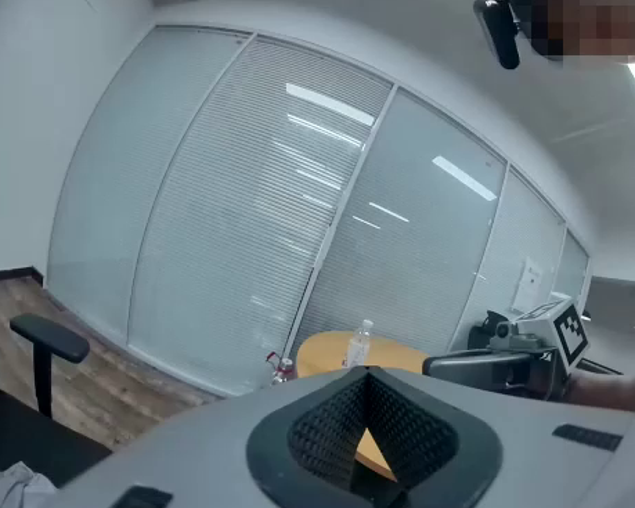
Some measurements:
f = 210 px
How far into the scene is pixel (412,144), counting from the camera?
It's 1181 millimetres away.

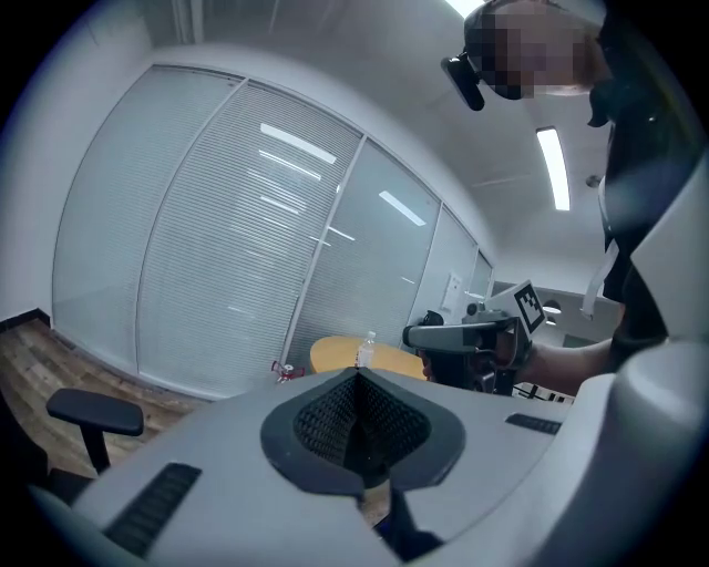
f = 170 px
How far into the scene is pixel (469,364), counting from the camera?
It's 168 millimetres away.

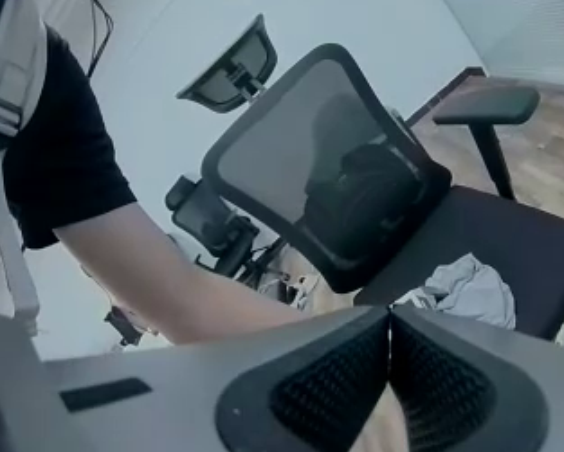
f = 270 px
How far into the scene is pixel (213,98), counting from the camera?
It's 805 millimetres away.

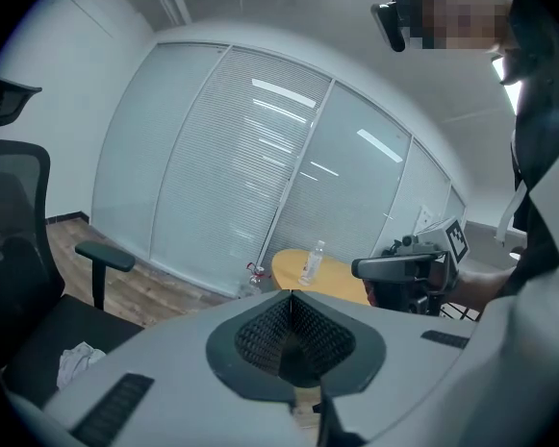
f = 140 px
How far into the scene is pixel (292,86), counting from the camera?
It's 1008 millimetres away.

